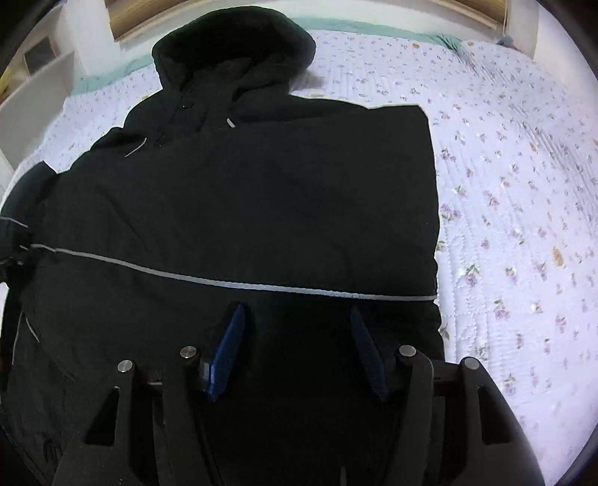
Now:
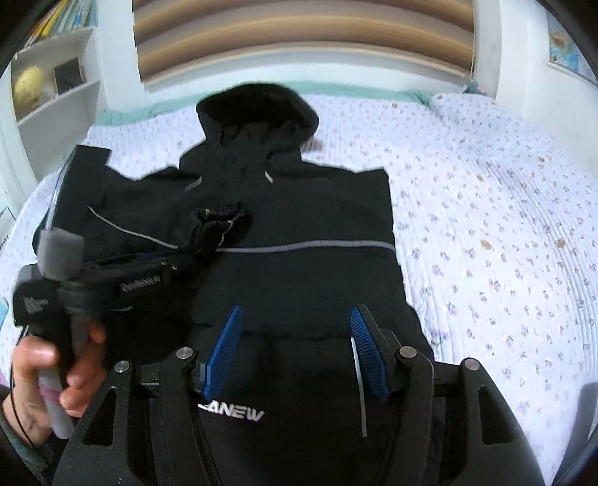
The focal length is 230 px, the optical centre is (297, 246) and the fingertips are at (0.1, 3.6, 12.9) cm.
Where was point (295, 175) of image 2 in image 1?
[278, 113]
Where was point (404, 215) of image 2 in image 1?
[450, 191]
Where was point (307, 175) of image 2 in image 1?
[297, 112]
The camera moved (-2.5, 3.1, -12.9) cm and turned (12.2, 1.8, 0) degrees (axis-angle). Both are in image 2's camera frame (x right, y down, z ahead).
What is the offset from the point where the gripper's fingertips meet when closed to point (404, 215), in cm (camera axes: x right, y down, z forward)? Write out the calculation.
In image 1: (450, 191)
Lens distortion: too large to triangulate
Estimated depth ≈ 29.6 cm
Right of the camera ≈ 14.9 cm
Down from the camera ≈ -4.3 cm
From the fingertips = (right, down, depth) - fingertips = (14.9, -4.3, 29.6) - (0.1, 3.6, 12.9) = (14.8, -7.9, 16.7) cm
If I closed now, would that point be between the fingertips? no
